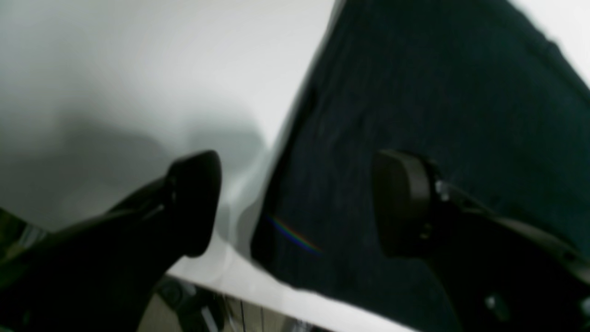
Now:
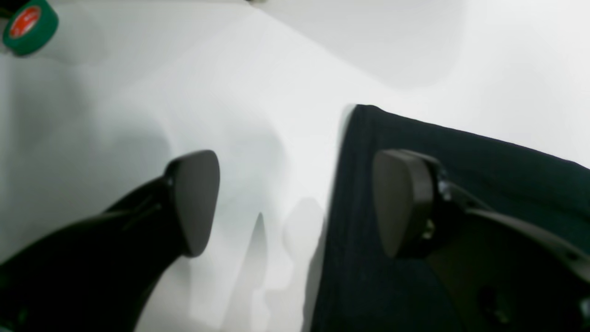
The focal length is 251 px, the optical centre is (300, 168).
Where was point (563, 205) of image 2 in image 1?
[523, 30]
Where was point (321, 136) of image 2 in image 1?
out of view
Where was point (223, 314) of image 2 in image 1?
[262, 16]
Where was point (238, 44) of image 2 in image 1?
out of view
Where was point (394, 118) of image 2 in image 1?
out of view
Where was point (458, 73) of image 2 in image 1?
out of view
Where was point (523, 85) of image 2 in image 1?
out of view
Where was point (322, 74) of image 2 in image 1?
out of view
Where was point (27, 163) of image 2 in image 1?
out of view
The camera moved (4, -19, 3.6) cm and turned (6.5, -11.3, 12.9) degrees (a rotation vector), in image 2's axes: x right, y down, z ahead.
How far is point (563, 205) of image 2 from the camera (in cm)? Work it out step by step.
Match in image 1: (523, 30)
Lens distortion: small
With the camera's turn undone = (523, 30) rotated by (-6.5, 11.3, -12.9) degrees = (566, -16)
Disparity in y = -16 - 205 = -221 px
Pixels from centre = -16 - 168 = -184 px
Depth = (focal length · move down - pixels from centre · move ahead) / disparity = (251 · (-19) - (-184) · 3.6) / (-221) = (-4769 - (-662.4)) / (-221) = -4106.6 / (-221) = 18.6 cm
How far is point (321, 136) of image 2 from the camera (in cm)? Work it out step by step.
Match in image 1: out of view, so can't triangulate
Depth by eye ≈ 20.2 cm
